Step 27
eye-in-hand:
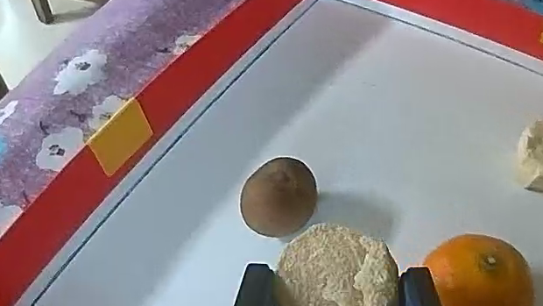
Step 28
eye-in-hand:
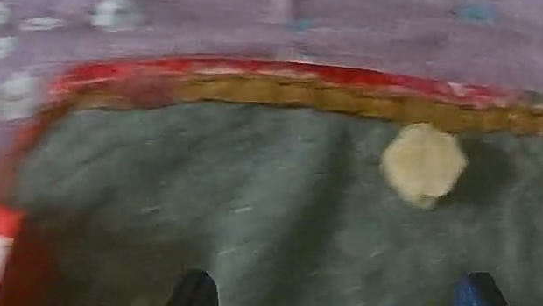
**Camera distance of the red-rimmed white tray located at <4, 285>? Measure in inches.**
4.9

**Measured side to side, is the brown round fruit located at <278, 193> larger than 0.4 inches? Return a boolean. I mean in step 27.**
true

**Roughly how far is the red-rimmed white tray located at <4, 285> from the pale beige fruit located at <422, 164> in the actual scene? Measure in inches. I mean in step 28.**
5.2

